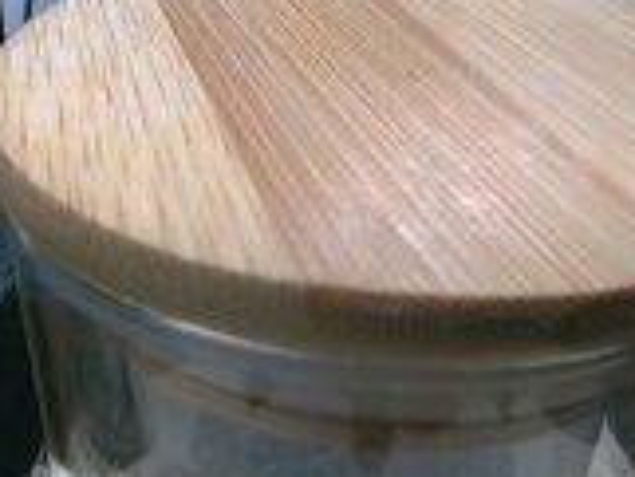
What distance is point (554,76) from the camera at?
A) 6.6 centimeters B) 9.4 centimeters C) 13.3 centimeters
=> A
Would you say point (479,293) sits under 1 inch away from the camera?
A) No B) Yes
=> A
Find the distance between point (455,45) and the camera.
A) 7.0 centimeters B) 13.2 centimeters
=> A
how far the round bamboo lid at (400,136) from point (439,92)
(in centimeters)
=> 0.8 centimeters
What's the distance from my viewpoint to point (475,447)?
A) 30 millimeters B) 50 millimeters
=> B
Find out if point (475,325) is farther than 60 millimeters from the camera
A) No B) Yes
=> A
